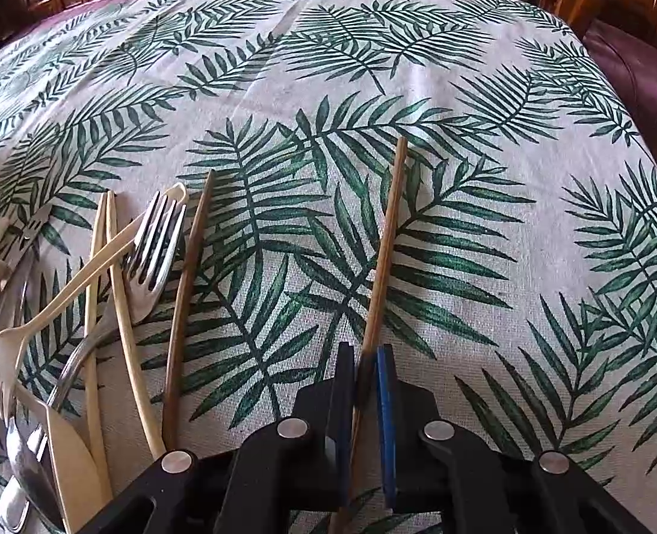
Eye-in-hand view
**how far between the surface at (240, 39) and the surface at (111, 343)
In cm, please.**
26.4

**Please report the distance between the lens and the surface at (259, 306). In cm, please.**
14.2

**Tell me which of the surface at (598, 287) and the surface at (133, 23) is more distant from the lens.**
surface at (133, 23)

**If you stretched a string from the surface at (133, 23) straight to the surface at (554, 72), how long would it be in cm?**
46.9

